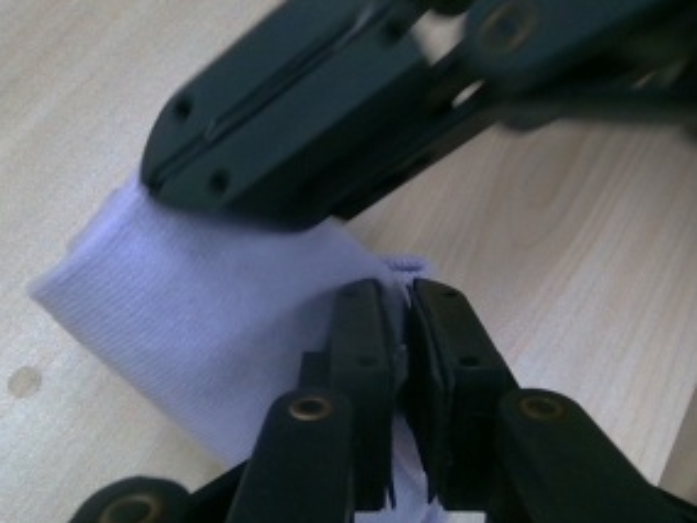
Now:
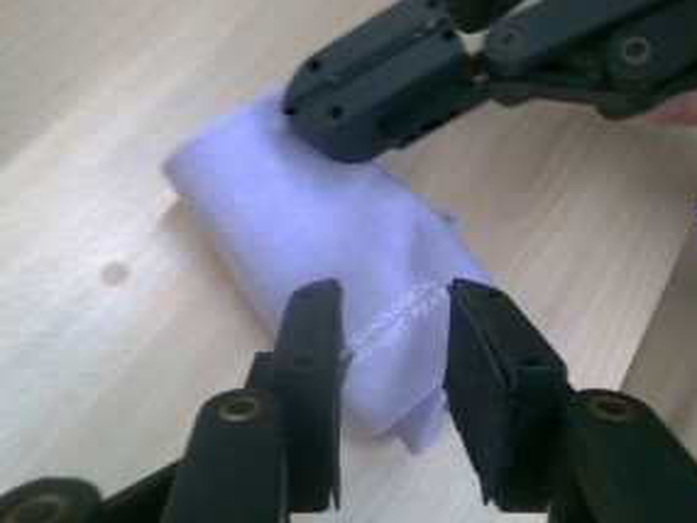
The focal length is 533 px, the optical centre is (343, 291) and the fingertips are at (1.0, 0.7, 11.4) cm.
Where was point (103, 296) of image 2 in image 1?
[13, 412]
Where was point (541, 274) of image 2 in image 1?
[567, 315]
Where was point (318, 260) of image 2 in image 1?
[258, 359]
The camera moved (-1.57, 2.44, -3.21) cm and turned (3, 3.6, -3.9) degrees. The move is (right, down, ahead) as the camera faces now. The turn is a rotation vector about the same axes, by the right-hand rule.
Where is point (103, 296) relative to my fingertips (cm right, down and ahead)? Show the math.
Match in image 1: (13, 412)
Lens distortion: small
With the camera's turn undone = (13, 412) rotated by (-3, -3.6, 3.9) degrees = (-49, 422)
Parallax in x = -49 - 103 = -152 px
Pixels from centre = -49 - 343 = -392 px
Depth = (focal length * move right - pixels from centre * move ahead) / parallax = (533 * (-1.57) - (-392) * (-3.21)) / (-152) = (-836.81 - 1258.32) / (-152) = -2095.13 / (-152) = 13.8 cm
Right of the camera = (x - centre x) * depth / focal length = (103 - 343) * 13.8 / 533 = -6.2 cm
Down from the camera = (y - centre y) * depth / focal length = (296 - 291) * 13.8 / 533 = 0.1 cm
Offset = (right, down, depth) - fingertips = (-6.2, 0.1, 13.8) - (1.0, 0.7, 11.4) = (-7.2, -0.6, 2.4) cm
If I closed now, would that point be between the fingertips? no
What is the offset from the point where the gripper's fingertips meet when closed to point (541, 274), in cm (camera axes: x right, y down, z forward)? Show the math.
Match in image 1: (567, 315)
Lens distortion: small
With the camera's turn undone = (567, 315) rotated by (-3, -3.6, 3.9) degrees = (526, 356)
Parallax in y = 356 - 274 = 82 px
Pixels from centre = 356 - 291 = 65 px
Depth = (focal length * move down - pixels from centre * move ahead) / parallax = (533 * 2.44 - 65 * (-3.21)) / 82 = (1300.52 - (-208.65)) / 82 = 1509.17 / 82 = 18.4 cm
Right of the camera = (x - centre x) * depth / focal length = (541 - 343) * 18.4 / 533 = 6.8 cm
Down from the camera = (y - centre y) * depth / focal length = (274 - 291) * 18.4 / 533 = -0.6 cm
Offset = (right, down, depth) - fingertips = (6.8, -0.6, 18.4) - (1.0, 0.7, 11.4) = (5.8, -1.3, 7.0) cm
If I closed now, would that point be between the fingertips? no
